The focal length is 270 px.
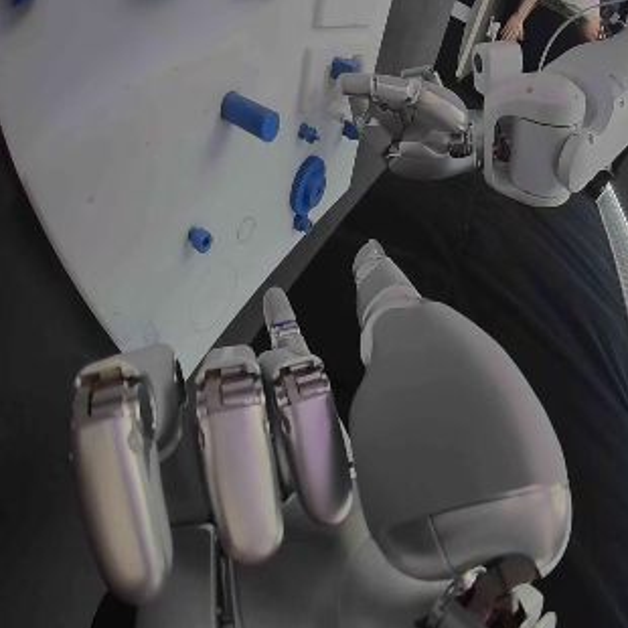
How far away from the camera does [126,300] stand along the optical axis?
0.503 ft

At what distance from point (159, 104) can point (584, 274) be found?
2.097 m

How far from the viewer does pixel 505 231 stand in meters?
1.137

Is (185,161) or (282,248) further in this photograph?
(282,248)

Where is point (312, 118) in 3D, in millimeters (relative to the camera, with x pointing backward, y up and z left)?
(-264, 167, 6)

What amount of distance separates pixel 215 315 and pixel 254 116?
0.578ft

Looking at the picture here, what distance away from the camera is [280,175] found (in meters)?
0.268

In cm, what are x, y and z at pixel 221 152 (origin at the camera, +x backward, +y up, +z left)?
(-17.3, 8.8, 6.6)

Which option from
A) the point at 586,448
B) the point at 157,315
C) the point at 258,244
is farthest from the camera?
the point at 586,448

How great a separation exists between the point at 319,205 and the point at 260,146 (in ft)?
0.622

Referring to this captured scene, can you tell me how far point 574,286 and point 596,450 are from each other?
817 millimetres

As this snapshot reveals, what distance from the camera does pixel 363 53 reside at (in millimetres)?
261

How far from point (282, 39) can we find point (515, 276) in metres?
1.249

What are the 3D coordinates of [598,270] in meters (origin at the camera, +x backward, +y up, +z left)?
(-1.258, 0.280, -2.061)

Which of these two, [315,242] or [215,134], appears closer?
[215,134]

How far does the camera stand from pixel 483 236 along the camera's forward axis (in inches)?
42.20

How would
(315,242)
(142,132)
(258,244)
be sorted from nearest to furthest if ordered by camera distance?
(142,132) → (258,244) → (315,242)

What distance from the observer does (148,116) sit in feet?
0.381

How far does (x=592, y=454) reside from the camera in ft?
2.108

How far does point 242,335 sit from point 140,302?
0.201m

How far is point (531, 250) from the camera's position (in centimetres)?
112.6

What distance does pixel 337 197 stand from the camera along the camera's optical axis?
17.22 inches

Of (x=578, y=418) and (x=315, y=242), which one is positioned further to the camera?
(x=578, y=418)
